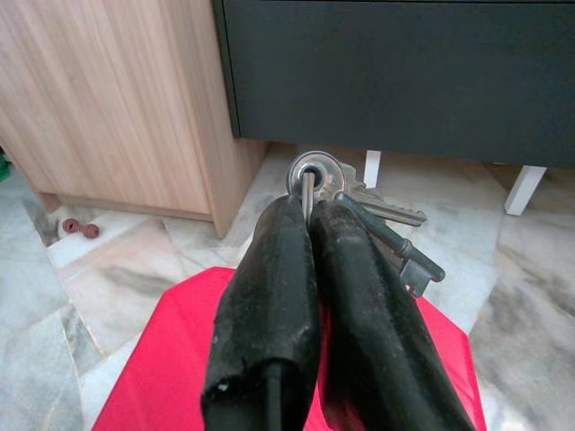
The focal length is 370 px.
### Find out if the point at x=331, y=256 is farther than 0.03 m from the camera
Yes.

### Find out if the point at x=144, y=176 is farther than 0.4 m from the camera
Yes.

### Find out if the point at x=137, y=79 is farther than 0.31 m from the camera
Yes.

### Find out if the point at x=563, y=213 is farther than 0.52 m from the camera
Yes.

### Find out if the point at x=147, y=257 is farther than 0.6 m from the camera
Yes.

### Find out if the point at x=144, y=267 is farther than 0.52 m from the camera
Yes.

